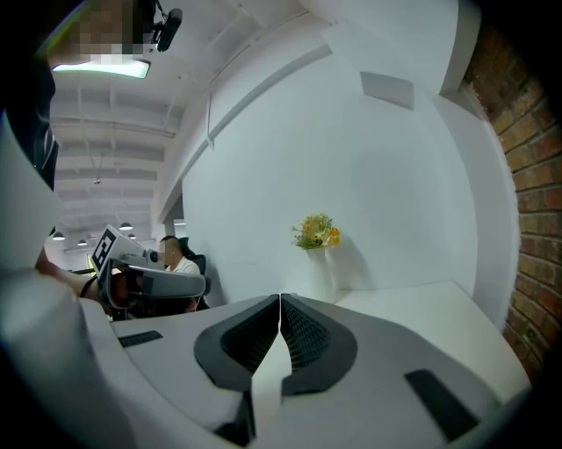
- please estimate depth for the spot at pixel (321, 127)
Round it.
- 55 cm.
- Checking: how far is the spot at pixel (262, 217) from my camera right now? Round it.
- 79 cm.
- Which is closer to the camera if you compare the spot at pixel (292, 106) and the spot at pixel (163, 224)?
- The spot at pixel (292, 106).
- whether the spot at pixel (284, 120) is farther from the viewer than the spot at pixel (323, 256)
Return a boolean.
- True
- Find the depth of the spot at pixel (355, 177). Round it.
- 49 cm.
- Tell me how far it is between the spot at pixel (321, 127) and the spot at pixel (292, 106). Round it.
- 26 cm.
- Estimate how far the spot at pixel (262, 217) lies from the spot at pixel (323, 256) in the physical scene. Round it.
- 45 cm.
